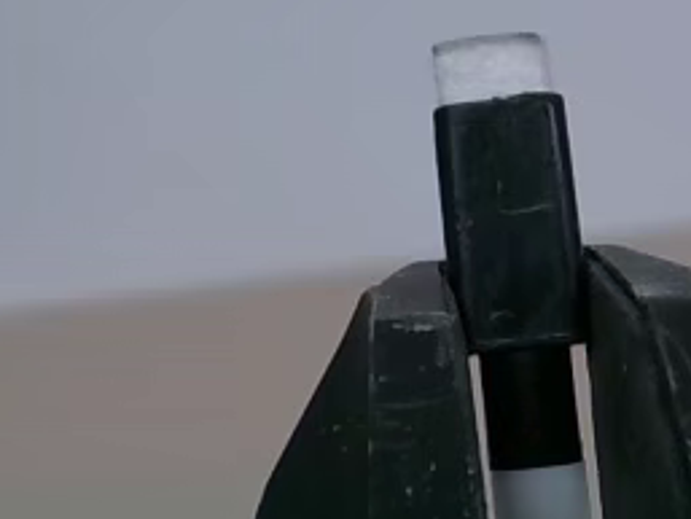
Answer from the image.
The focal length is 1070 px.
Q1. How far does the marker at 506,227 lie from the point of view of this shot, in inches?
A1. roughly 3.9 in

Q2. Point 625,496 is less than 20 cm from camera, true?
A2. yes

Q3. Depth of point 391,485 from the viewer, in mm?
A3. roughly 68 mm

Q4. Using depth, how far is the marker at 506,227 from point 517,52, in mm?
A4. roughly 17 mm

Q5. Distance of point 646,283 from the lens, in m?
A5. roughly 0.086 m

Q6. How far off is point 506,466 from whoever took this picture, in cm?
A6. roughly 9.9 cm

